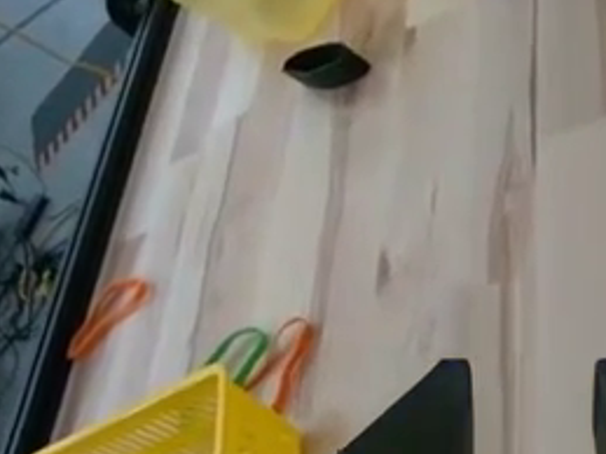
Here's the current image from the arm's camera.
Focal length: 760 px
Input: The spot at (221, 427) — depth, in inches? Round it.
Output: 12 in, roughly.
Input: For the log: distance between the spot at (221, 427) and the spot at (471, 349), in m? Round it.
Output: Approximately 0.10 m.
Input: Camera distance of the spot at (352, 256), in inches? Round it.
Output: Somewhere near 15 in.
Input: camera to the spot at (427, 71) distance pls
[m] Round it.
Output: Somewhere near 0.41 m.
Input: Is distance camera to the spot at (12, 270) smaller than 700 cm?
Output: Yep.
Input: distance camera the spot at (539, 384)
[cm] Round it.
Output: Roughly 27 cm.
